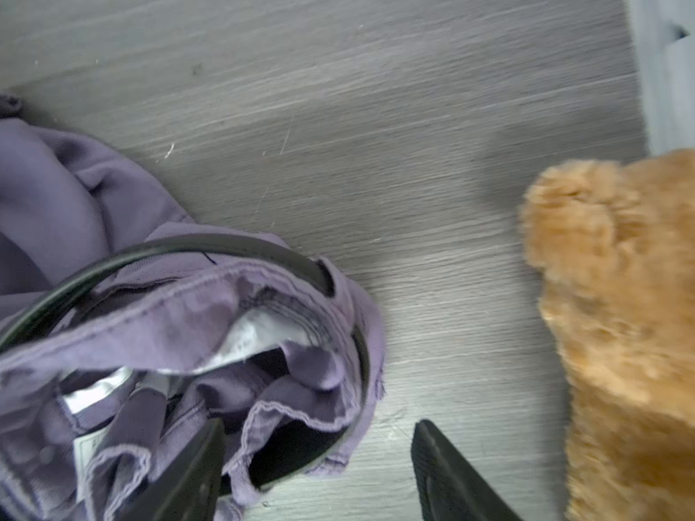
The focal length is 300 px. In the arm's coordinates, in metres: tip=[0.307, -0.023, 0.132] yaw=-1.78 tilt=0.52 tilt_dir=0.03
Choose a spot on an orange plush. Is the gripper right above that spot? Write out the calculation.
Orange plush: pixel (647, 319)
Going straight down, the gripper lands at: (347, 347)
Error right in the picture ~ 0.132 m
Error up in the picture ~ 0.031 m
Picture right, in the arm's axes = (cos(yaw), sin(yaw)) = (cos(-1.78), sin(-1.78)) = (-0.208, -0.978)
Picture up, in the arm's axes = (-sin(yaw), cos(yaw)) = (0.978, -0.208)
Move = error right * picture right + error up * picture up = 0.132 * (-0.208, -0.978) + 0.031 * (0.978, -0.208) = (0.003, -0.136) m
New position = tip + move = (0.307, -0.023) + (0.003, -0.136) = (0.310, -0.159) m
Distance to move = sqrt(0.003**2 + (-0.136)**2) = 0.136 m
Lined up (within 0.02 m)? 0.136 >= 0.02, so no
